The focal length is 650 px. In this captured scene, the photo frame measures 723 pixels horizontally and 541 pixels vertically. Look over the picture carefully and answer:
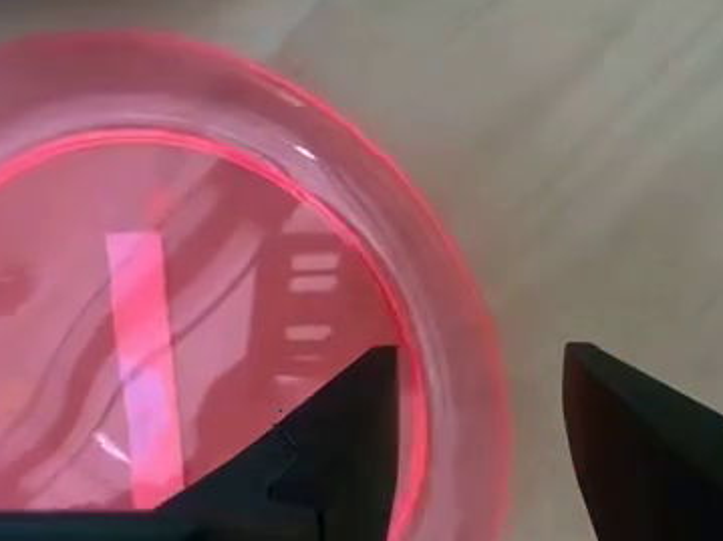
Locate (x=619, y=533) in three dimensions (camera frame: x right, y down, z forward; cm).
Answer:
(3.2, 3.3, 7.9)

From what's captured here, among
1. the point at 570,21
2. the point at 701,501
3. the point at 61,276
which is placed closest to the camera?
the point at 701,501

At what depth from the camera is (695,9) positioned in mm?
122

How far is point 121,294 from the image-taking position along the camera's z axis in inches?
5.73

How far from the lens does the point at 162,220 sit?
0.467ft

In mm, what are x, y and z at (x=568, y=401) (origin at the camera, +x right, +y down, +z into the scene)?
(31, 20, 96)

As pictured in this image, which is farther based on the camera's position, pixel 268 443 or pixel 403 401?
pixel 403 401

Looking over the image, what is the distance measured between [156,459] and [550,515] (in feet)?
0.290

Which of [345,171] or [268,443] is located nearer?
[268,443]

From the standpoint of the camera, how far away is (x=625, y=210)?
0.130 meters

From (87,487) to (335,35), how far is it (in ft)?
0.372

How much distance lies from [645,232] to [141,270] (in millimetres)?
107

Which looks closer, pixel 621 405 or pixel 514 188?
pixel 621 405

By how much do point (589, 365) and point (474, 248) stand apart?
1.92 inches

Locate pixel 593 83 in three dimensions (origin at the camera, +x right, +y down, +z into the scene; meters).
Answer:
(0.047, -0.038, 0.127)

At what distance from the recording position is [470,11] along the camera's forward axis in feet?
0.421

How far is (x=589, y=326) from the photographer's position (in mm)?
134

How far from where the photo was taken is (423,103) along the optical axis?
132 millimetres

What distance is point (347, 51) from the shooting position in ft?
0.436

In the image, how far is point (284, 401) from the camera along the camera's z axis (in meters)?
0.143

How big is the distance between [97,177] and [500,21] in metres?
0.090

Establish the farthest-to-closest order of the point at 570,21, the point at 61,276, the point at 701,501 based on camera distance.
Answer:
1. the point at 61,276
2. the point at 570,21
3. the point at 701,501
